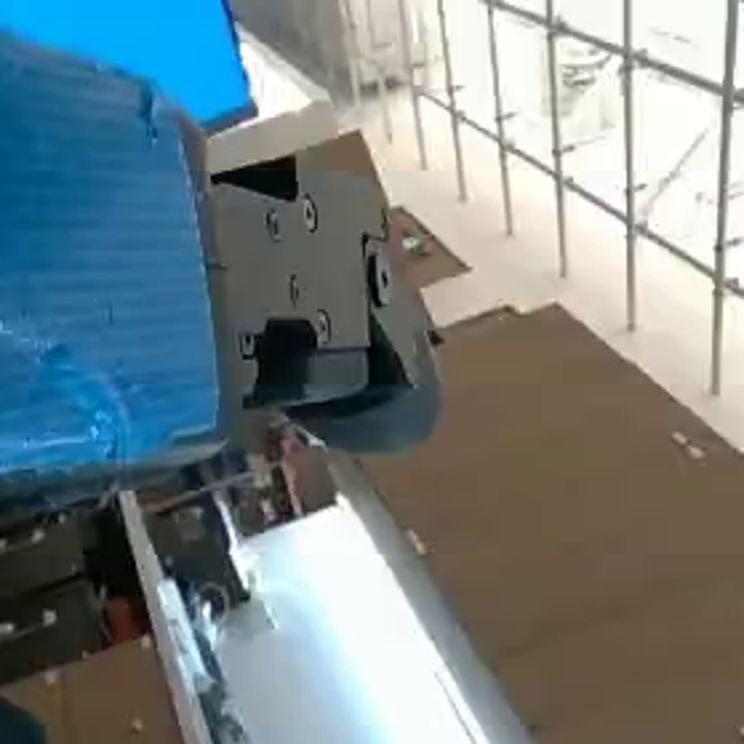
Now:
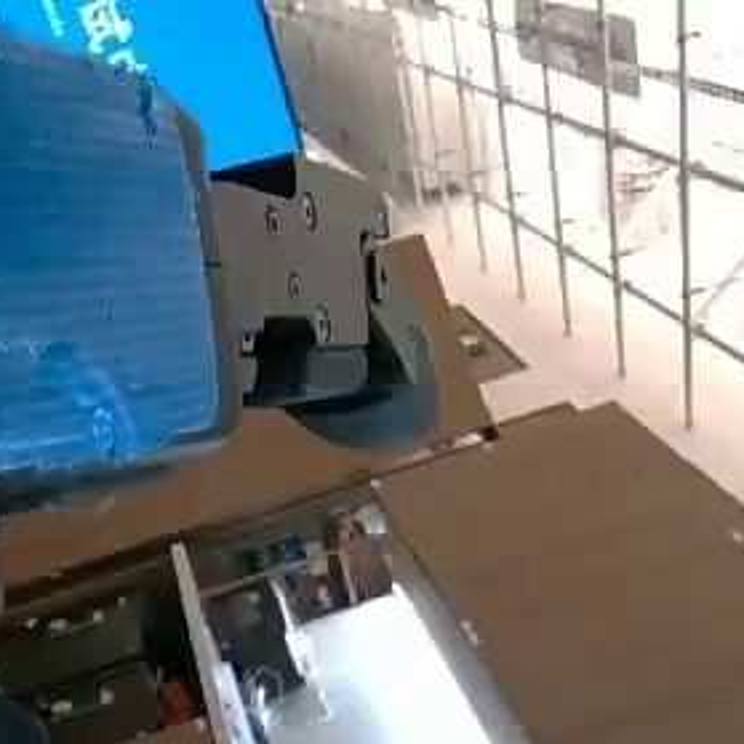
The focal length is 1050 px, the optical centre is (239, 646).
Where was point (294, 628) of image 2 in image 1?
[239, 542]
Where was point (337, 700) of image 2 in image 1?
[284, 612]
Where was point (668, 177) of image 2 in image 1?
[610, 68]
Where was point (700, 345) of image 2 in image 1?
[642, 243]
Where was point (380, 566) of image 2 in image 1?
[323, 477]
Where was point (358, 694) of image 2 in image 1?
[305, 607]
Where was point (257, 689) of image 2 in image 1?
[203, 605]
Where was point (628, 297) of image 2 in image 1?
[570, 195]
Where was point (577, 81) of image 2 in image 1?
out of view
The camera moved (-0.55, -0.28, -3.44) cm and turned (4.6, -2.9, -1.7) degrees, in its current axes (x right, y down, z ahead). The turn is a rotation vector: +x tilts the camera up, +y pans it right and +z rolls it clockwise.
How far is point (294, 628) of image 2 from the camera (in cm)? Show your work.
In image 1: (239, 542)
Lens distortion: small
Corrected for the turn = (239, 542) rotated by (-4.6, 2.9, 1.7) degrees = (294, 627)
Disparity in y = 627 - 628 = -1 px, too small to triangulate
Depth ≈ 359.8 cm
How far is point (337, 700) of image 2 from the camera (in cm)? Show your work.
In image 1: (284, 612)
Lens distortion: small
Corrected for the turn = (284, 612) rotated by (-4.6, 2.9, 1.7) degrees = (337, 699)
Disparity in y = 699 - 700 = -1 px, too small to triangulate
Depth ≈ 330.1 cm
